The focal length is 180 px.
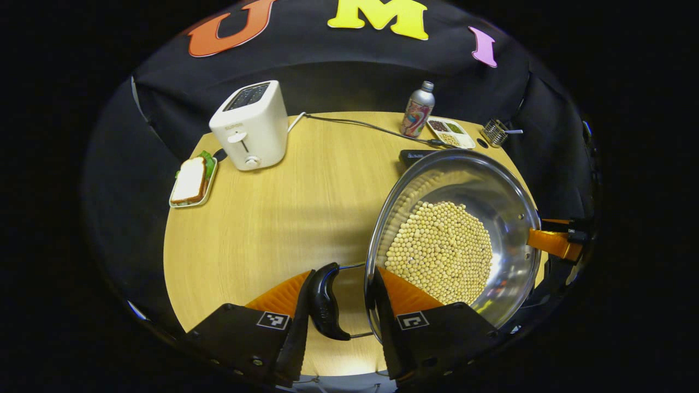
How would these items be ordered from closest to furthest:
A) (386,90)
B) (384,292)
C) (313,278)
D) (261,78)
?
(384,292), (313,278), (261,78), (386,90)

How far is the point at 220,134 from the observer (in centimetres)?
21.7

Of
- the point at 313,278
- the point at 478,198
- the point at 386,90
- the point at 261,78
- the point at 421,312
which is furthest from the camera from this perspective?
the point at 386,90

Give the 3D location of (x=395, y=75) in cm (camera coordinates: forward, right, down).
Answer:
(34.2, 12.5, -37.6)

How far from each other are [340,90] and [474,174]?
0.392 m

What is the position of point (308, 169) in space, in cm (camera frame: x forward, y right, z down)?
(33.1, -8.0, -6.6)

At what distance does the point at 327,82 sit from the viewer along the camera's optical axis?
342 mm

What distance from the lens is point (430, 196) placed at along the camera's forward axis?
0.654 feet

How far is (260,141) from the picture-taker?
26.2 centimetres

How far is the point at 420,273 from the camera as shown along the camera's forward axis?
0.166 metres

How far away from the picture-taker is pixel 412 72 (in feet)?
1.089

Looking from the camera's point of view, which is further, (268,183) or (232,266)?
(268,183)

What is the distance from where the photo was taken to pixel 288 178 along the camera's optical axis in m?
0.319

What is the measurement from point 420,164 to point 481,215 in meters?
0.149

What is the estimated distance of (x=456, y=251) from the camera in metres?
0.178

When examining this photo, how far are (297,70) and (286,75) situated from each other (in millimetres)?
30

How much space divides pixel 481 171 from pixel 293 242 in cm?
29.0

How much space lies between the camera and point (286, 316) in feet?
0.213

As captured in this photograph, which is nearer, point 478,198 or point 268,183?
point 478,198

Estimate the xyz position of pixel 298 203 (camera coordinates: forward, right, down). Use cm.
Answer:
(29.4, -8.7, 0.8)

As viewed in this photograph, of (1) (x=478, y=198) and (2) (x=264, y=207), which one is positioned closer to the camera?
(1) (x=478, y=198)

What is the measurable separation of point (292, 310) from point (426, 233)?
16.9cm

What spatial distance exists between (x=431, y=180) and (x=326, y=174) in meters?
0.202
